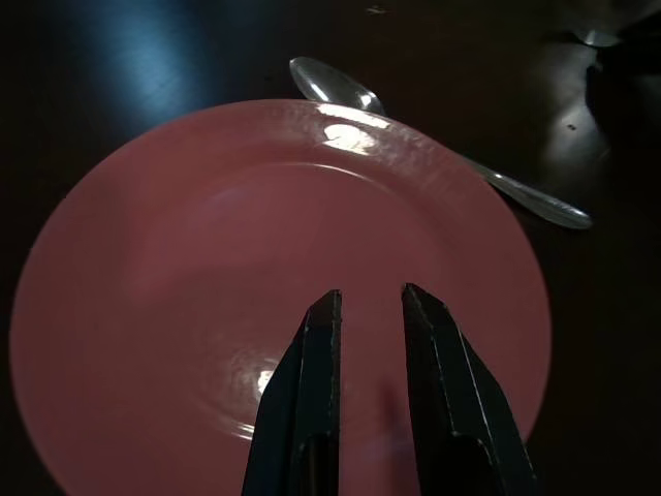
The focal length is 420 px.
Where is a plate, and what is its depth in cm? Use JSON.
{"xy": [207, 259], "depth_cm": 18.5}
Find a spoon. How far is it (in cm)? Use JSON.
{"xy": [535, 200], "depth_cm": 22.8}
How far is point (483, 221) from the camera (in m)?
0.198
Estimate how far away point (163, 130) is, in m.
0.204
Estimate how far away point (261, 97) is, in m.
0.254
